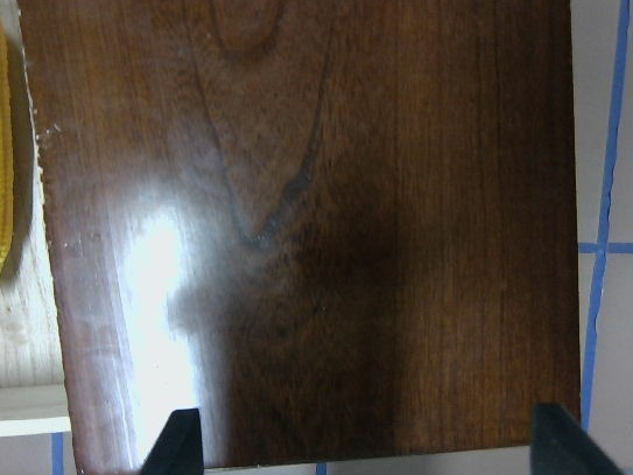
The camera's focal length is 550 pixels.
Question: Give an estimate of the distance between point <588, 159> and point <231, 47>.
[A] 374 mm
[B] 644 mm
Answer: [A] 374 mm

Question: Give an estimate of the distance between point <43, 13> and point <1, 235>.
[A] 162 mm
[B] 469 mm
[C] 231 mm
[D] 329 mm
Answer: [A] 162 mm

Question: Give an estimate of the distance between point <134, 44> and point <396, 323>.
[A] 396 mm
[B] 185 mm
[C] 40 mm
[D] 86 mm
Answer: [B] 185 mm

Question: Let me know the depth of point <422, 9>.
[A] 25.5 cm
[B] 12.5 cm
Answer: [A] 25.5 cm

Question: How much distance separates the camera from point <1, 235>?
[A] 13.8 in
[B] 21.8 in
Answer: [A] 13.8 in

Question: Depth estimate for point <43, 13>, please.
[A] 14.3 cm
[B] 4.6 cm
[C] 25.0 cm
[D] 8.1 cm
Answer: [C] 25.0 cm

